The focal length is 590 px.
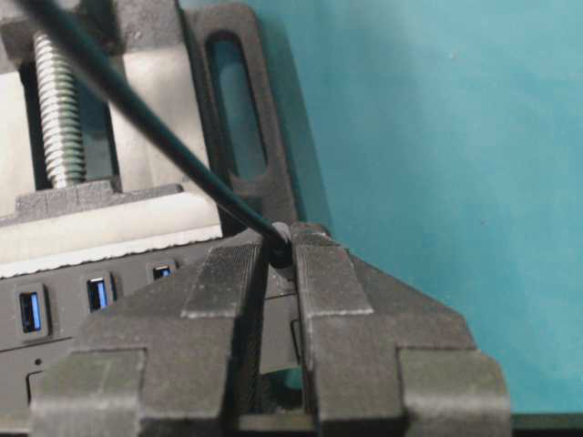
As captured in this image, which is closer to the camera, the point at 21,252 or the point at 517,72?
the point at 21,252

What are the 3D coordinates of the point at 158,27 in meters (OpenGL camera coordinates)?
(-0.054, 0.082, -0.246)

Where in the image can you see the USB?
[280,250]

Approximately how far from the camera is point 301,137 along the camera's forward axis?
0.880ft

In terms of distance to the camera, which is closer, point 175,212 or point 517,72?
point 175,212

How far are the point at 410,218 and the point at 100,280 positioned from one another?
13.6 centimetres

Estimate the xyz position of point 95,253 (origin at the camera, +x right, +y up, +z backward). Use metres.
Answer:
(-0.064, -0.010, -0.197)

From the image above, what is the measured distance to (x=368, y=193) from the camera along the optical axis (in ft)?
0.867

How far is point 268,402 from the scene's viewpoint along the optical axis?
24.1 centimetres

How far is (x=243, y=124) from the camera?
10.53 inches

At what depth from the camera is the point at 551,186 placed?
0.879 feet

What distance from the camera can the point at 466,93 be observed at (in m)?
0.276

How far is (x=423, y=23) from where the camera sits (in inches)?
11.12

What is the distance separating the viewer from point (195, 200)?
20.2cm

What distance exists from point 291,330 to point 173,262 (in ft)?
0.147

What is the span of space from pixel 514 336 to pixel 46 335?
0.610 feet

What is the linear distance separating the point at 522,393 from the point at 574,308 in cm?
4.4
